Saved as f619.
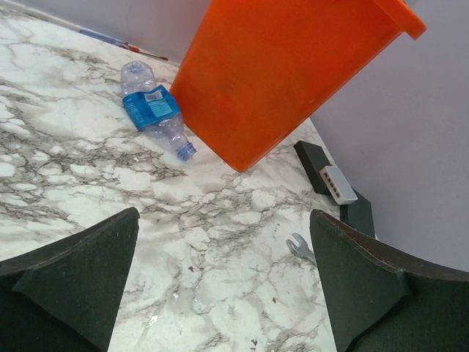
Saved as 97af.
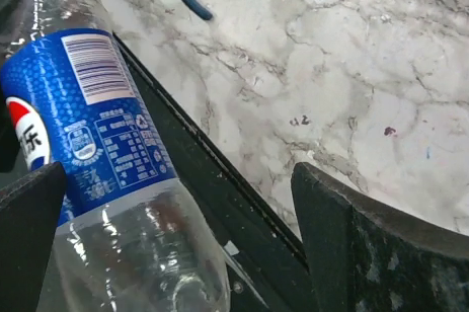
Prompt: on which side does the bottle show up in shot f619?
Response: left

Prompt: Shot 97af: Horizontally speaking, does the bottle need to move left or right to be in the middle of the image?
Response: right

